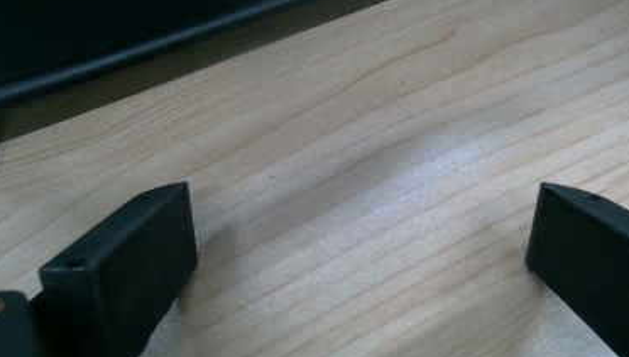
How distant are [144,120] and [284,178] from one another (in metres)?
0.059

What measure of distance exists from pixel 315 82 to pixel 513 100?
0.079 metres

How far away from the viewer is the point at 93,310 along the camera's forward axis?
0.061 metres

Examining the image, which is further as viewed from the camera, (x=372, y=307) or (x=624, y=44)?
(x=624, y=44)

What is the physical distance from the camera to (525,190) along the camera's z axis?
0.419ft

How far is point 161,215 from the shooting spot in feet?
0.257

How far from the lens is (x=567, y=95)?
0.470 ft

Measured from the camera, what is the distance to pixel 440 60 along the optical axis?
15.2cm

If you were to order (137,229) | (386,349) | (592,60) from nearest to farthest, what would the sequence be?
(137,229) → (386,349) → (592,60)

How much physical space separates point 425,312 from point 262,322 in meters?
0.050

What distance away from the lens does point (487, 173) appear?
5.13 inches

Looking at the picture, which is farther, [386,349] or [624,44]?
[624,44]

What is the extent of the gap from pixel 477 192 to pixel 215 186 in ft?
0.302

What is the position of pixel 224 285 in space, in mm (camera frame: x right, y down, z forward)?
(-29, 34, 117)

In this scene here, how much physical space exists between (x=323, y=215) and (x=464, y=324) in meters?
0.055

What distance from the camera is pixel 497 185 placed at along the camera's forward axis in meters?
0.128

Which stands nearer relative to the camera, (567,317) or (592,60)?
(567,317)

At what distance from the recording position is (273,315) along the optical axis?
114 millimetres

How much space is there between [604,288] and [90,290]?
0.097 metres

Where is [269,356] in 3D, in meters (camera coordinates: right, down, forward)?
(-0.013, 0.053, 0.110)

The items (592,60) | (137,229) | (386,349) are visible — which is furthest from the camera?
(592,60)

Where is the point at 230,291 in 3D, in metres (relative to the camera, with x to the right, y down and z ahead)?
(-0.026, 0.036, 0.116)

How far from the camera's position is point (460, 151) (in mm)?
134
